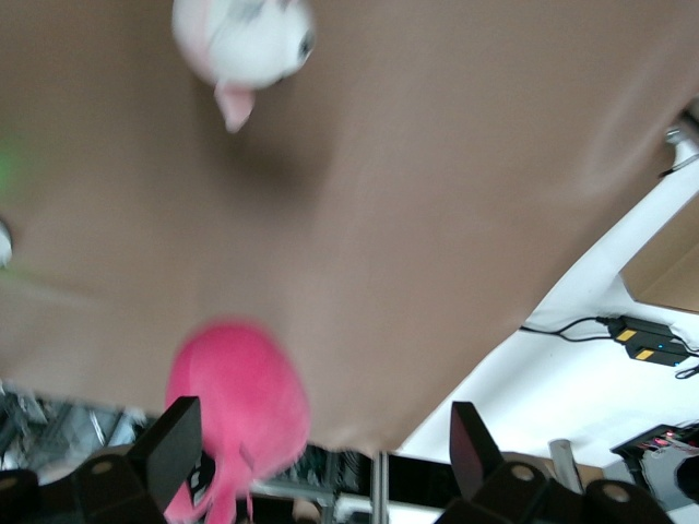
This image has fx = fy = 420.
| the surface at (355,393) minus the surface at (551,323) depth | 24.5 centimetres |
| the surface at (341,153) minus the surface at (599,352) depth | -30.4 centimetres |
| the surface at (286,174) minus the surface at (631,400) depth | -41.8 centimetres |
